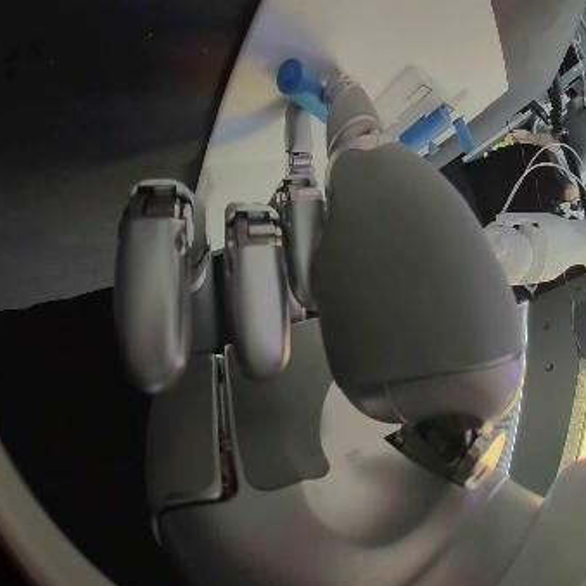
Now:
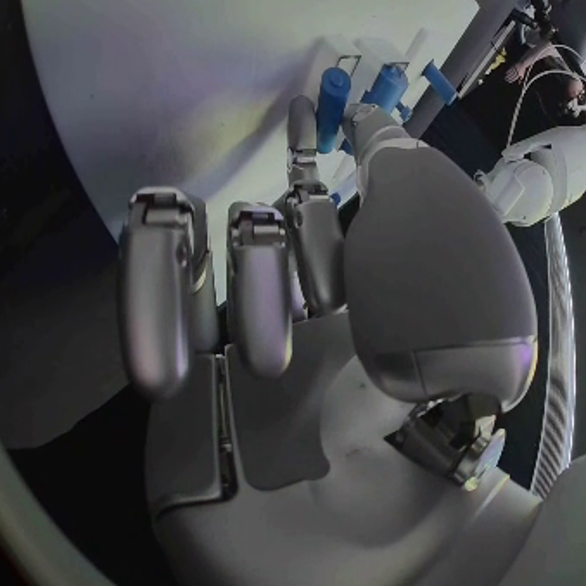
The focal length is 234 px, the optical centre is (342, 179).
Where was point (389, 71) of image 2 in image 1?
[442, 110]
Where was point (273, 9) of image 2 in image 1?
[403, 33]
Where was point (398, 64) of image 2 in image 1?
[447, 106]
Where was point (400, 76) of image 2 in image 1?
[448, 115]
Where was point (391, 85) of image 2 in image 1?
[442, 119]
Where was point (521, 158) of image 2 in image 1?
[510, 226]
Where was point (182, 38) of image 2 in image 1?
[358, 19]
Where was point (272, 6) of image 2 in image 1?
[404, 31]
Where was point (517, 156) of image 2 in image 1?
[508, 223]
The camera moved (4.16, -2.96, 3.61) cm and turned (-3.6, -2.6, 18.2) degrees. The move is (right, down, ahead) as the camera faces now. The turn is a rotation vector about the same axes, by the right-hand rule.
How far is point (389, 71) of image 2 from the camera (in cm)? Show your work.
Same point in image 1: (442, 110)
Lens distortion: too large to triangulate
Estimated depth ≈ 13.7 cm
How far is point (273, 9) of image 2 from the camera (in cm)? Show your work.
Same point in image 1: (403, 33)
Lens distortion: too large to triangulate
Estimated depth ≈ 7.6 cm
